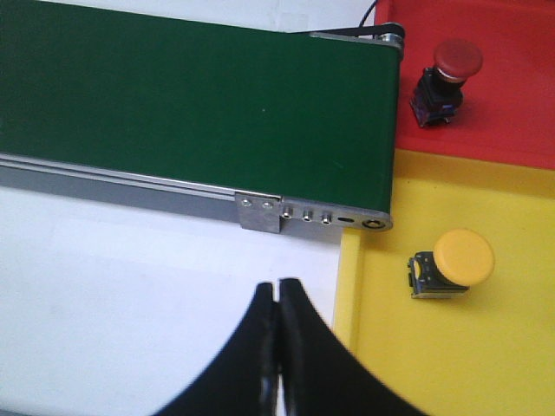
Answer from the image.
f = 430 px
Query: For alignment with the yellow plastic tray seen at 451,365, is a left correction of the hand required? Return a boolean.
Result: false
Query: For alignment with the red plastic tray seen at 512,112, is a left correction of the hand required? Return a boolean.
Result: false
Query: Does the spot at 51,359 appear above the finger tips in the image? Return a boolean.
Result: false
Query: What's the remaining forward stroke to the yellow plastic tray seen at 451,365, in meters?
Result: 0.160 meters
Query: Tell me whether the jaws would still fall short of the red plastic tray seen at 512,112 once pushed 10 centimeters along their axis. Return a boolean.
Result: true
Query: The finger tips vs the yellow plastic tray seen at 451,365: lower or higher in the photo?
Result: higher
